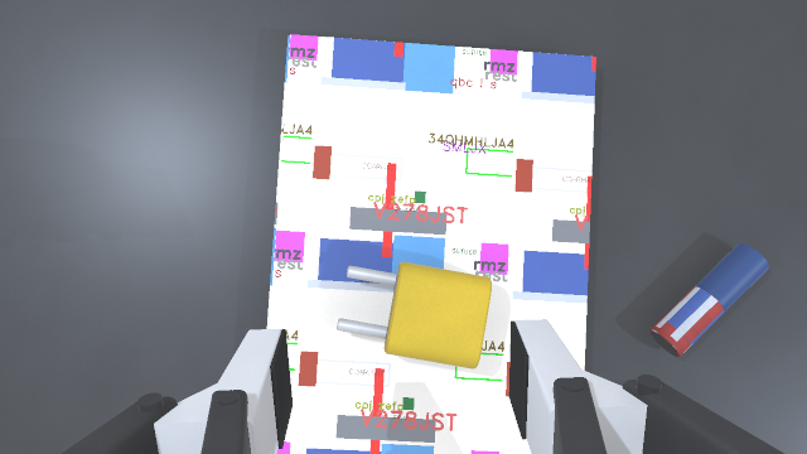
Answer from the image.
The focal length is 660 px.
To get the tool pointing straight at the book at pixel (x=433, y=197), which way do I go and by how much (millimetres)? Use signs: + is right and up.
14, 16

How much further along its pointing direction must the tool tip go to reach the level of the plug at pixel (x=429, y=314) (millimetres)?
58

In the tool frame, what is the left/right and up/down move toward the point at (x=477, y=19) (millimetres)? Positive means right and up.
34, 79

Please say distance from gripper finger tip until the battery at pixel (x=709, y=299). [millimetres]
145

